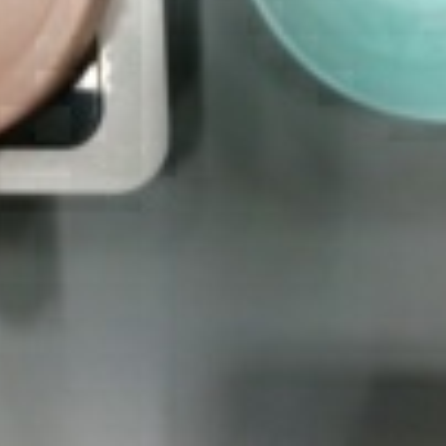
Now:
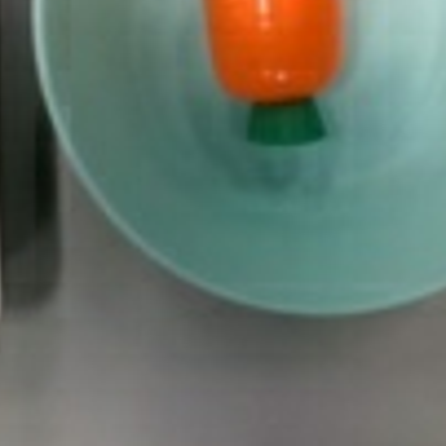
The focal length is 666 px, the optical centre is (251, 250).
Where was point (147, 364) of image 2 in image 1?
[277, 215]
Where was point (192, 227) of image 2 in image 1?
[338, 57]
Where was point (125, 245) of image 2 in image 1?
[258, 101]
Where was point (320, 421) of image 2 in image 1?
[434, 263]
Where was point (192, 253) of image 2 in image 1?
[343, 75]
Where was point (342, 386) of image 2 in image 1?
out of view
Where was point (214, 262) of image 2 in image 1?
[362, 83]
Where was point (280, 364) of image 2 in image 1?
[398, 210]
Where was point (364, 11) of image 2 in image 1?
out of view
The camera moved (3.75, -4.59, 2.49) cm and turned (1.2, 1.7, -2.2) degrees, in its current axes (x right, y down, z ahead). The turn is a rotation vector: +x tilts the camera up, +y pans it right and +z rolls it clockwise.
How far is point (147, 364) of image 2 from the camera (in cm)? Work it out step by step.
In image 1: (277, 215)
Lens distortion: small
Without the rotation = (277, 215) rotated by (-1.2, -1.7, 2.2) degrees = (258, 230)
Disparity in y = 230 - 364 = -134 px
Pixels from centre = 230 - 250 = -20 px
Depth = (focal length * move down - pixels from centre * move ahead) / disparity = (666 * (-4.59) - (-20) * 2.49) / (-134) = (-3056.94 - (-49.8)) / (-134) = -3007.14 / (-134) = 22.4 cm
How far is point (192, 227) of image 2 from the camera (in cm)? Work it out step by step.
In image 1: (338, 57)
Lens distortion: small
Without the rotation = (338, 57) rotated by (-1.2, -1.7, 2.2) degrees = (325, 76)
Disparity in y = 76 - 227 = -151 px
Pixels from centre = 76 - 250 = -174 px
Depth = (focal length * move down - pixels from centre * move ahead) / disparity = (666 * (-4.59) - (-174) * 2.49) / (-151) = (-3056.94 - (-433.26)) / (-151) = -2623.68 / (-151) = 17.4 cm
